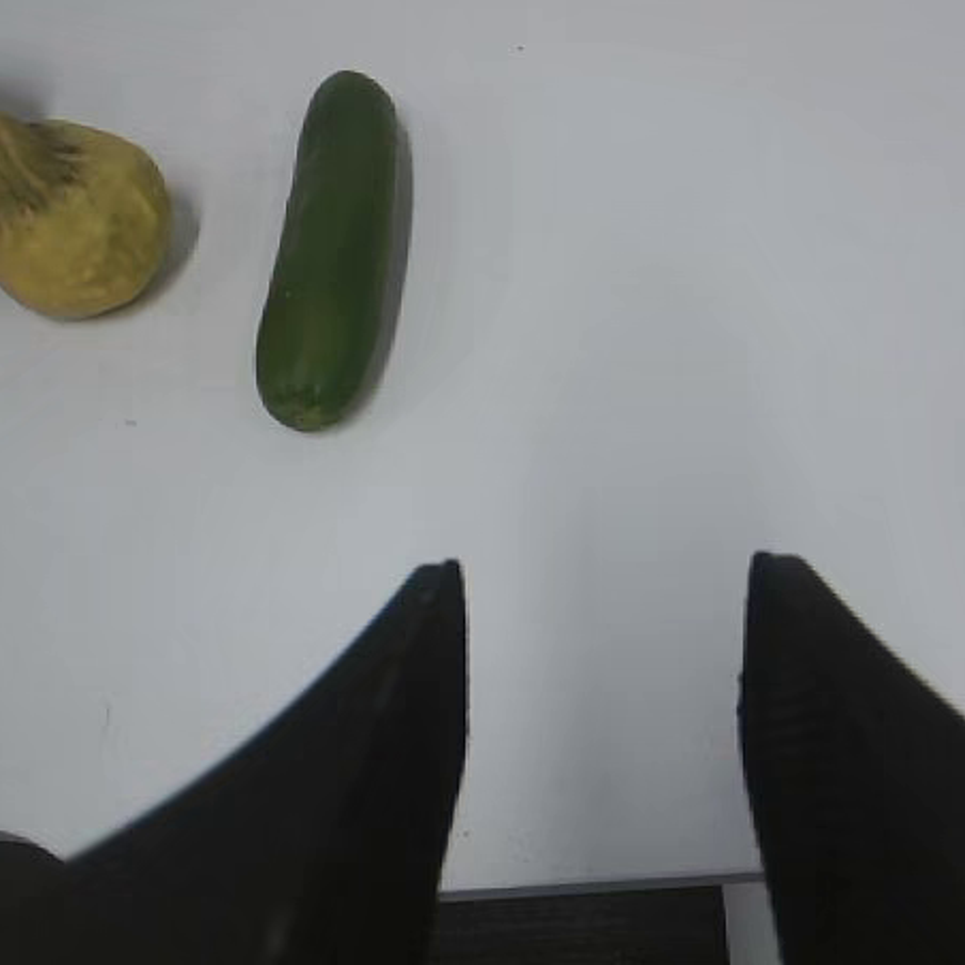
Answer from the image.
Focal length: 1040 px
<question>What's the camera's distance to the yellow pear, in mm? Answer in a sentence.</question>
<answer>That's 385 millimeters.</answer>
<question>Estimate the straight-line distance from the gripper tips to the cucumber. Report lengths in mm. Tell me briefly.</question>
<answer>My estimate: 284 millimeters.</answer>
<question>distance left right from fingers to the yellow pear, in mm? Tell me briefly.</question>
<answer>189 millimeters left, more or less.</answer>
